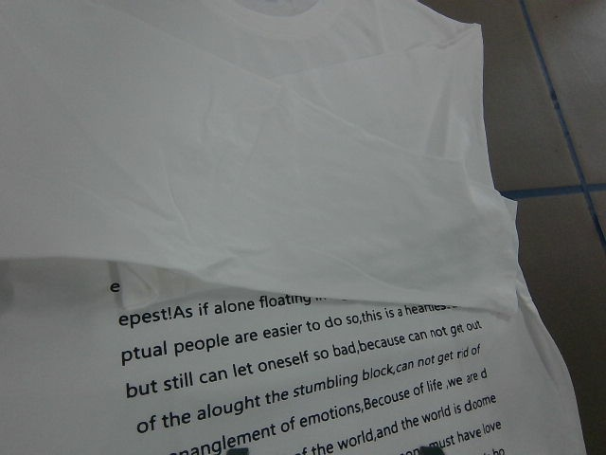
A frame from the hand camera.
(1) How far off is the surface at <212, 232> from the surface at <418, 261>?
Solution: 19.2cm.
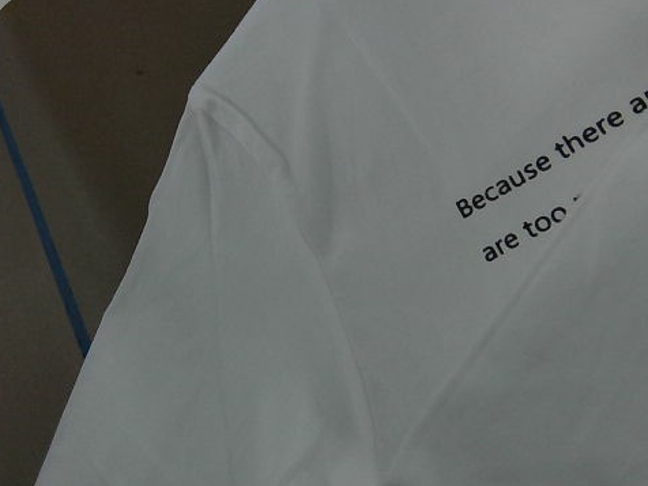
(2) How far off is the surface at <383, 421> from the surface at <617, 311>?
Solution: 12.6cm.
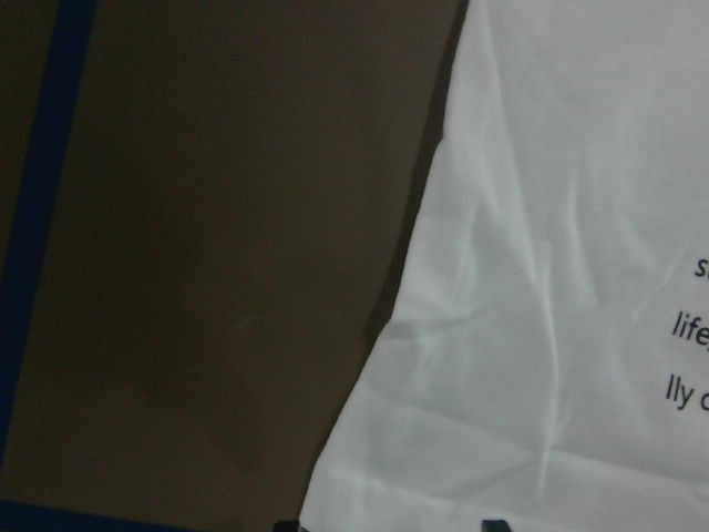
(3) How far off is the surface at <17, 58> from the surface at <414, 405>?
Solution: 16.0cm.
